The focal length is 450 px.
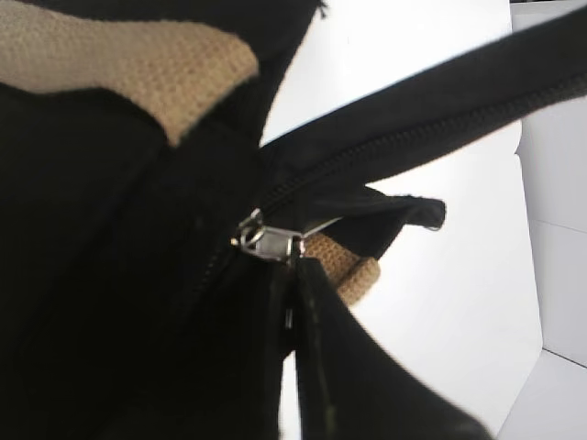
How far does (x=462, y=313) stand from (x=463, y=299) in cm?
1.8

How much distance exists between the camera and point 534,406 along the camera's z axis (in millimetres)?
744

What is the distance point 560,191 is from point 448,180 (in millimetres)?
317

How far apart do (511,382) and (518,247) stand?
8.75 inches

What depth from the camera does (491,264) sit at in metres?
0.580

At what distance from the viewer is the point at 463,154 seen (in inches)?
19.30

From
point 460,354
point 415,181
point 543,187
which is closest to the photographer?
point 415,181

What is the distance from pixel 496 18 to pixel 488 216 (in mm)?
226

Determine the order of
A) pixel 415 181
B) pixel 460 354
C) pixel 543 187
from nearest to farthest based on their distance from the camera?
pixel 415 181 < pixel 460 354 < pixel 543 187

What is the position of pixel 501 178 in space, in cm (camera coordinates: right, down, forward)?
(25.7, -3.2, 56.6)

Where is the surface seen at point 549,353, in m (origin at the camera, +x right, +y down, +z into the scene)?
(0.446, 0.263, 0.796)

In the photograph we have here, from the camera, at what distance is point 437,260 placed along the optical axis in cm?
48.1

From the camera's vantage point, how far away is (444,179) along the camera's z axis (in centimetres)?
46.8

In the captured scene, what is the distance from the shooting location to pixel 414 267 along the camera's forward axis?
451 mm

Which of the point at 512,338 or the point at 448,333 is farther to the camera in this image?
the point at 512,338

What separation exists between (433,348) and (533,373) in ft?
1.297

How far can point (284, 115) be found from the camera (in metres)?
0.306

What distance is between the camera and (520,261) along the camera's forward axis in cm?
65.0

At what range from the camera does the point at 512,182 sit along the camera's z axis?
0.591m

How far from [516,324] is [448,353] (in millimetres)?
210

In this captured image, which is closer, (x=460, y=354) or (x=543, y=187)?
(x=460, y=354)

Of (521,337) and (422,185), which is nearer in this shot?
(422,185)

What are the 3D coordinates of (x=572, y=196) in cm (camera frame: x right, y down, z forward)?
(41.6, -1.0, 68.2)
